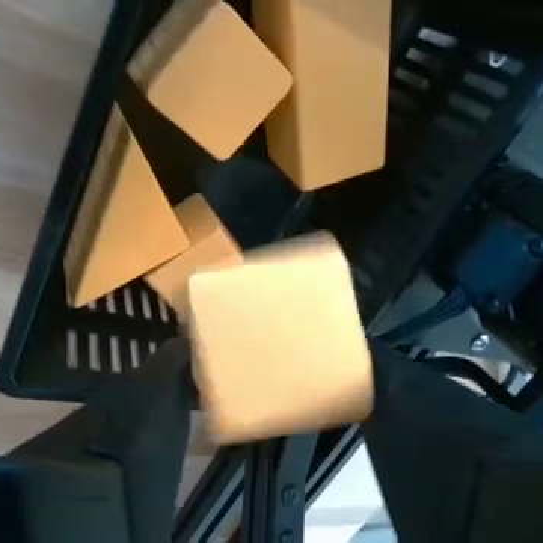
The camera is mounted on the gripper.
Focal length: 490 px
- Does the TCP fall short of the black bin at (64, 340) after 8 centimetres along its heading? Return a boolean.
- False
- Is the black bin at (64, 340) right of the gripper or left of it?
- It's left for the black bin at (64, 340).
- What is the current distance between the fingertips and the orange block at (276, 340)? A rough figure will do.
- It's 2 centimetres.
